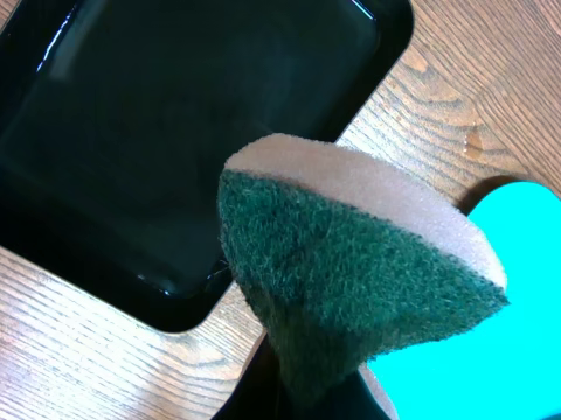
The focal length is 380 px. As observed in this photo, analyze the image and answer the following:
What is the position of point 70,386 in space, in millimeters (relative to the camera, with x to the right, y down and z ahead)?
(-165, 140, 306)

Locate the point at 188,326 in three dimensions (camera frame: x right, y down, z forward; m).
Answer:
(-0.062, 0.079, 0.261)

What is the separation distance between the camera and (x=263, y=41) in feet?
0.856

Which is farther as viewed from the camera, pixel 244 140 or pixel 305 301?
pixel 244 140

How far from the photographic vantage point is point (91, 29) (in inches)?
9.78

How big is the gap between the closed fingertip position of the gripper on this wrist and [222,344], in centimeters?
23.7

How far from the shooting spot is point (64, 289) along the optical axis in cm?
28.8

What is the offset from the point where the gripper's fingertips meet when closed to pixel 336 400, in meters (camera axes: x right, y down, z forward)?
(0.005, -0.004, -0.036)

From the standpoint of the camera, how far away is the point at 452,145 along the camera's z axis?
296 mm

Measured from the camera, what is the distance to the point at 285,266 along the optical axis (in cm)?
6.2

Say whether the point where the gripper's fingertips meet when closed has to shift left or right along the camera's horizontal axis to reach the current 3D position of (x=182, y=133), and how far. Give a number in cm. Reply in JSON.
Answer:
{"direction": "left", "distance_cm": 7.2}

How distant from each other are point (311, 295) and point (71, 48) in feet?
0.859

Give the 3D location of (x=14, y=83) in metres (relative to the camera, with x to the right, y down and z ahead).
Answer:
(-0.163, -0.078, 0.241)

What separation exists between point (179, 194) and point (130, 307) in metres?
0.085

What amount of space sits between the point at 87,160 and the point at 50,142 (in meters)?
0.025

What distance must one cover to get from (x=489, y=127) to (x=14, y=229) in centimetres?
35.4

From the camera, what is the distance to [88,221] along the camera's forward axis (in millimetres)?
277

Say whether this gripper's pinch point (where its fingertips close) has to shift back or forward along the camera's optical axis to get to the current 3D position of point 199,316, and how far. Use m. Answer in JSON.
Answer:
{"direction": "forward", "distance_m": 0.169}

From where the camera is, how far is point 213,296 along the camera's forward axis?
27.3 cm

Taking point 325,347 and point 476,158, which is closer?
point 325,347

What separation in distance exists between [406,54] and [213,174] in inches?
6.59

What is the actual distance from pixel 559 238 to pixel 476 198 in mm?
93

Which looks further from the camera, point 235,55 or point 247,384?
point 235,55

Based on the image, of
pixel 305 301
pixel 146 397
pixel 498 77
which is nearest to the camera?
pixel 305 301

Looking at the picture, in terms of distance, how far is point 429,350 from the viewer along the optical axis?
33.7 centimetres

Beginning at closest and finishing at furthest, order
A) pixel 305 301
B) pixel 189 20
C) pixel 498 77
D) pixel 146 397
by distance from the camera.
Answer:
pixel 305 301 < pixel 189 20 < pixel 498 77 < pixel 146 397

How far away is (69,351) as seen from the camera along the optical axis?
0.299m
